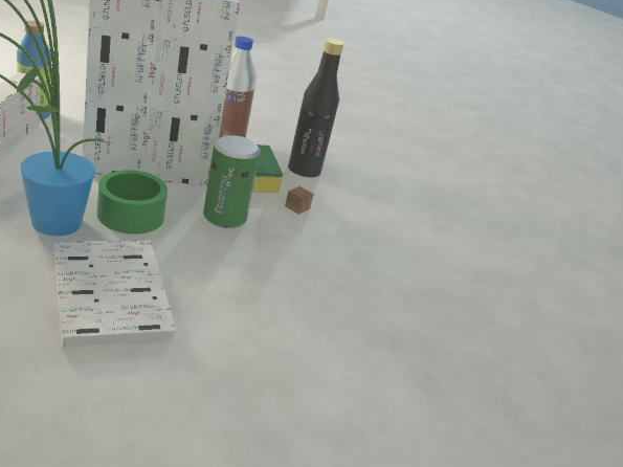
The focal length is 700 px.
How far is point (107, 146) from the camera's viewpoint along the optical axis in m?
1.04

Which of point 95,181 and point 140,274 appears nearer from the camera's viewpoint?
point 140,274

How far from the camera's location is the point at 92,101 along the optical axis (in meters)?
1.00

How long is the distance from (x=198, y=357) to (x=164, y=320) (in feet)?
0.19

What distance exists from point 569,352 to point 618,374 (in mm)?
63

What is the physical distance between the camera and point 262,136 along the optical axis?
51.60 inches

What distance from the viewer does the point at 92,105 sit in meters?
1.00

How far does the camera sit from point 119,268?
0.86 metres

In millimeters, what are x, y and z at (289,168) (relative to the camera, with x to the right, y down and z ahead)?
(-39, -114, 1219)

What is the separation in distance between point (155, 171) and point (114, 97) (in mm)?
133

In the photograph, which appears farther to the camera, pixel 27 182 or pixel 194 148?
pixel 194 148

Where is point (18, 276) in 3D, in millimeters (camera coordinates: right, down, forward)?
(-355, 53, 826)

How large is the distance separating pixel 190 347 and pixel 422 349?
29.1 centimetres

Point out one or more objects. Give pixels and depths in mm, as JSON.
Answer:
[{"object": "book", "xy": [111, 294], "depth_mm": 811}, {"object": "bottle", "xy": [239, 90], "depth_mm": 1160}, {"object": "box", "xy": [156, 74], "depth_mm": 995}]

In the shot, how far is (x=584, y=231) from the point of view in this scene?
4.125ft

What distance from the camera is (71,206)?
2.918ft

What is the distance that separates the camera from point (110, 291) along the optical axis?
816 millimetres

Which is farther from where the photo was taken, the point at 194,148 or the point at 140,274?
the point at 194,148
